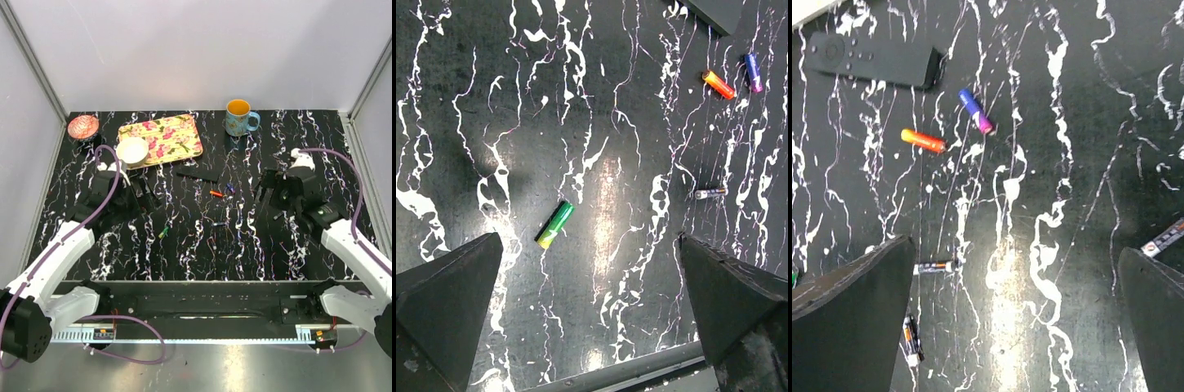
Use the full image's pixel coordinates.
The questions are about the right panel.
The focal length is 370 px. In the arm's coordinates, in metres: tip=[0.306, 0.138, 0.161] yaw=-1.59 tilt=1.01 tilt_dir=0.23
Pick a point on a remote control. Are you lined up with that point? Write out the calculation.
Remote control: at (874, 60)
Spot straight below the gripper: (1085, 252)
Error right in the picture: about -0.190 m
Error up in the picture: about 0.182 m
Picture right, in the arm's axes = (cos(yaw), sin(yaw)) = (cos(-1.59), sin(-1.59)) = (-0.019, -1.000)
Picture up, in the arm's axes = (-sin(yaw), cos(yaw)) = (1.000, -0.019)
Move = error right * picture right + error up * picture up = -0.190 * (-0.019, -1.000) + 0.182 * (1.000, -0.019) = (0.186, 0.187) m
Goal = tip + move = (0.306, 0.138) + (0.186, 0.187) = (0.492, 0.325) m
Distance to move = sqrt(0.186^2 + 0.187^2) = 0.264 m
Lined up (within 0.02 m)? 0.264 >= 0.02, so no
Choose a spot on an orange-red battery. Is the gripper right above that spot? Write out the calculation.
Orange-red battery: at (922, 140)
Spot straight below the gripper: (1085, 252)
Error right in the picture: about -0.140 m
Error up in the picture: about 0.100 m
Picture right, in the arm's axes = (cos(yaw), sin(yaw)) = (cos(-1.59), sin(-1.59)) = (-0.019, -1.000)
Picture up, in the arm's axes = (-sin(yaw), cos(yaw)) = (1.000, -0.019)
Move = error right * picture right + error up * picture up = -0.140 * (-0.019, -1.000) + 0.100 * (1.000, -0.019) = (0.103, 0.138) m
Goal = tip + move = (0.306, 0.138) + (0.103, 0.138) = (0.409, 0.276) m
Distance to move = sqrt(0.103^2 + 0.138^2) = 0.172 m
Lined up (within 0.02 m)? 0.172 >= 0.02, so no
